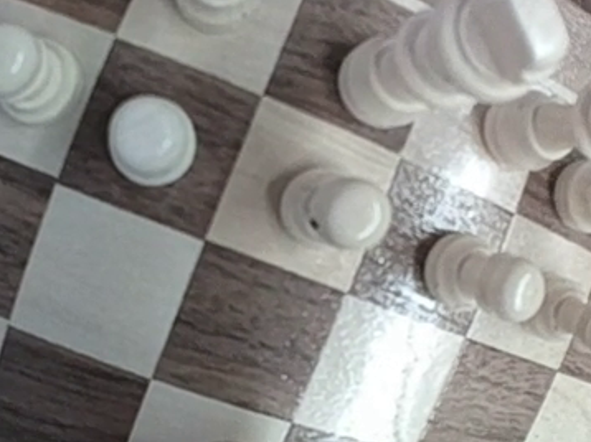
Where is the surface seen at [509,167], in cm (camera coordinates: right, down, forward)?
(4.7, -1.1, 11.5)

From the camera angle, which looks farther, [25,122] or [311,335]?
[311,335]

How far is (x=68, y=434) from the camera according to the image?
0.102m

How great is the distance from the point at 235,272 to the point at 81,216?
31 millimetres

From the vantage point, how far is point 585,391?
12.9cm

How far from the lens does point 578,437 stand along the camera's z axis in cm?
13.0

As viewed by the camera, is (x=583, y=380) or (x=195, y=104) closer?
(x=195, y=104)

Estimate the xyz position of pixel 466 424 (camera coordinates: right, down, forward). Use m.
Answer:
(0.041, 0.048, 0.121)

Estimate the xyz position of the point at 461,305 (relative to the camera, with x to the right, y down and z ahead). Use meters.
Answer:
(0.034, 0.017, 0.109)

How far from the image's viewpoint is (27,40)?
71 millimetres

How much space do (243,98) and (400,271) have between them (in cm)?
4.7

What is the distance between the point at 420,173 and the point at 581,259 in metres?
0.050

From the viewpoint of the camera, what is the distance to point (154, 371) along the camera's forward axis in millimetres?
105

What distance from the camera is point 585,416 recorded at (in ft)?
0.425

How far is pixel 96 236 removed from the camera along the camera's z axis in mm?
100

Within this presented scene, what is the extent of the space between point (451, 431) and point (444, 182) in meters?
0.057

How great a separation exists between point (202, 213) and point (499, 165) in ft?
0.211

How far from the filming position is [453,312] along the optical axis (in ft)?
0.385

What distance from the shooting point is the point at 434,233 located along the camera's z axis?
0.115 m
